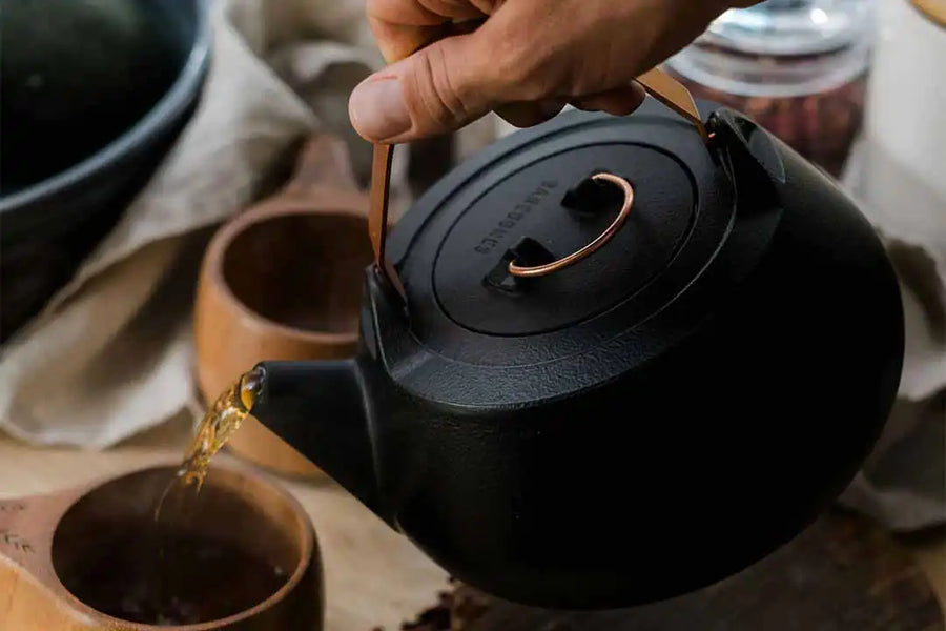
Of the empty wooden cup near 283,287 and the teapot spout, the one nearer the lens is the teapot spout.
Going straight from the empty wooden cup near 283,287 to the teapot spout near 323,420 covers 22.0 centimetres.
From where the picture was taken, the black cast iron teapot is about 58.3 centimetres away.
The teapot lid lies at roughly 63.8 centimetres from the camera.
